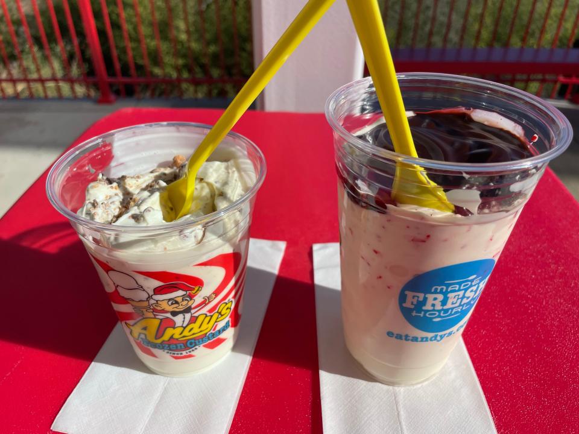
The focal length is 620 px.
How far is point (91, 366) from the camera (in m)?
0.305
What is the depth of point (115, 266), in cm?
26.7
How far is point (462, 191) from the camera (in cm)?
24.0
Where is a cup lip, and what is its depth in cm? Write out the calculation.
Pixel: (450, 164)
Edges: (327, 117), (571, 135)
Span in pixels = sqrt((571 - 327)**2 + (135 - 117)**2) = 245 px
Real span ~ 9.7 cm
Depth = focal length * real span / span in pixels = 620 * 9.7 / 245 = 24.5 cm
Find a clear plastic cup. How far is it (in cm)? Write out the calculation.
Pixel: (424, 244)
Edges: (379, 379), (470, 78)
Span in pixels = sqrt((470 - 379)**2 + (379 - 78)**2) = 314 px
Real span ~ 13.5 cm
Depth = focal length * real span / span in pixels = 620 * 13.5 / 314 = 26.7 cm
